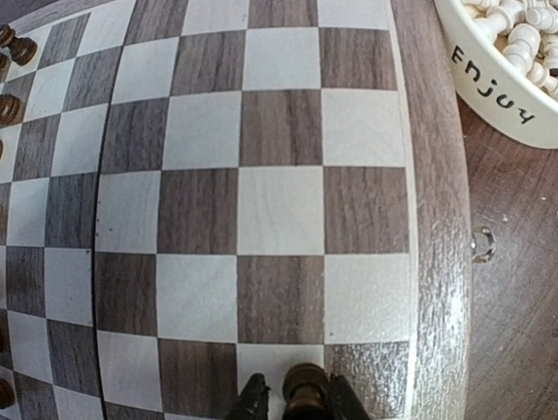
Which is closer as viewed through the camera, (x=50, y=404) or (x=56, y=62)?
(x=50, y=404)

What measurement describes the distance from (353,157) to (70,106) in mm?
127

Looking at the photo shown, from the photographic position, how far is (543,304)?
4.64 inches

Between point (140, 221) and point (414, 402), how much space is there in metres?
0.121

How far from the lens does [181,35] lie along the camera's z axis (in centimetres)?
12.5

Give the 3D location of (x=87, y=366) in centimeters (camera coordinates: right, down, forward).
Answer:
(-7.9, 6.2, 10.8)

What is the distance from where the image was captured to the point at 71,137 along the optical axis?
0.403ft

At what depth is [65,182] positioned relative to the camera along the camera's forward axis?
120 millimetres

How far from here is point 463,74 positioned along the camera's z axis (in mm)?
123

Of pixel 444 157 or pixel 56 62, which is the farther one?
pixel 56 62

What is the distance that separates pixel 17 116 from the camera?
0.130 metres

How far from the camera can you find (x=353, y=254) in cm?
10.7

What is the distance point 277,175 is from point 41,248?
10.7 centimetres

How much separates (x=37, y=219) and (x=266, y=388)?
119 mm

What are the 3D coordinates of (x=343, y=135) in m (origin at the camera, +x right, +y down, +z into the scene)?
(0.023, -0.027, 0.113)

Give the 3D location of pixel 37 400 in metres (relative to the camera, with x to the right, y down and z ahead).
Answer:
(-0.116, 0.087, 0.107)

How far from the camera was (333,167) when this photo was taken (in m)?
0.112

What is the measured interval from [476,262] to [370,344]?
65 millimetres

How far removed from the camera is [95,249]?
114 mm

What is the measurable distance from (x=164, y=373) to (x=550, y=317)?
0.177 metres
